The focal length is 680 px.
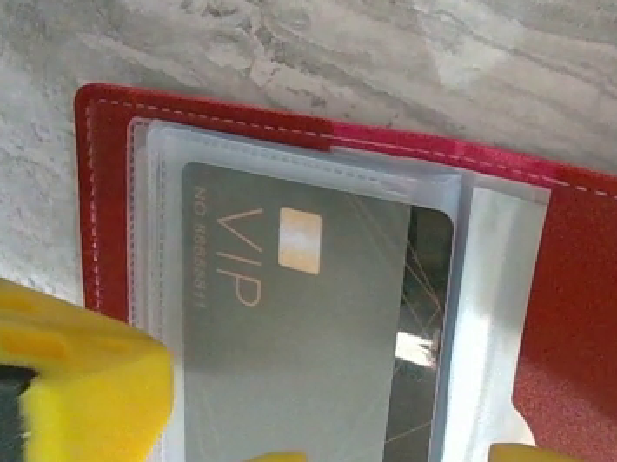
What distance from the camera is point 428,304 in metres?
0.115

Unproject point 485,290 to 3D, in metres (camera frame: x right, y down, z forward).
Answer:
(0.032, 0.011, 0.119)

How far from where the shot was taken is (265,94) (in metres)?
0.133

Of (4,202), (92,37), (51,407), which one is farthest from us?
(4,202)

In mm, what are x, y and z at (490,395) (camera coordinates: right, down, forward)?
(34, 30, 122)

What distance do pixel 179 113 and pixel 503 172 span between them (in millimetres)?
66

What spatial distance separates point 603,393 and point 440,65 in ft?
0.205

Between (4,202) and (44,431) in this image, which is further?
(4,202)

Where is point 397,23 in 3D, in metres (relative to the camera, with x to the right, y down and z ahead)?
(0.015, -0.036, 0.116)

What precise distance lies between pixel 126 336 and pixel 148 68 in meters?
0.056

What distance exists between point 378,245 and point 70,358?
0.052 metres

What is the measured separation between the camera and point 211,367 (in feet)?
0.469

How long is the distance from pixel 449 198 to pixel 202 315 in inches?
2.31

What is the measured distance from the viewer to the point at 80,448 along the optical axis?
10.5cm

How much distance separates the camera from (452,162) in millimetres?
116

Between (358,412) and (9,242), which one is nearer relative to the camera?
(358,412)

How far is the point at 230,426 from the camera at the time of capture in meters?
0.145

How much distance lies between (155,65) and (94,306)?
0.192 feet

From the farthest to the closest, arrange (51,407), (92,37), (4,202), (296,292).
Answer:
1. (4,202)
2. (92,37)
3. (296,292)
4. (51,407)

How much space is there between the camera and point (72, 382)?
102mm

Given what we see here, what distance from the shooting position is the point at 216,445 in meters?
0.148

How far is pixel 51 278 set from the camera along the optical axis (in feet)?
0.583

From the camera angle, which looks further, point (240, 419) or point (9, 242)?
point (9, 242)
